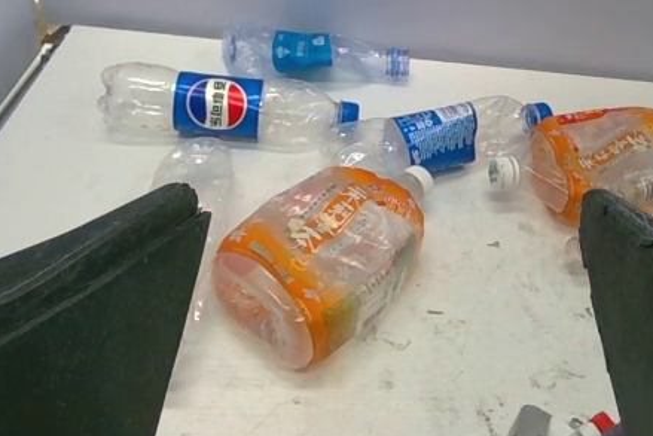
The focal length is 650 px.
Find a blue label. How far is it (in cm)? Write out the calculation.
Pixel: (214, 101)
Edge pixels: (175, 102), (259, 110)
Size in the image = sqrt((259 - 175)^2 + (110 - 102)^2) = 84 px
True size: about 7.4 cm
Distance from the camera = focal length * true size / size in the image = 650 * 7.4 / 84 = 57.3 cm
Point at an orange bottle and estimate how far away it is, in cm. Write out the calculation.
Pixel: (314, 259)
Edge pixels: (284, 190), (383, 309)
Size in the image = sqrt((383 - 284)^2 + (309 - 190)^2) = 155 px
True size: about 11.4 cm
Distance from the camera = focal length * true size / size in the image = 650 * 11.4 / 155 = 47.8 cm
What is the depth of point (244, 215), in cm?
54.2
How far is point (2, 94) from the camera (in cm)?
66.1
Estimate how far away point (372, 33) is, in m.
0.75
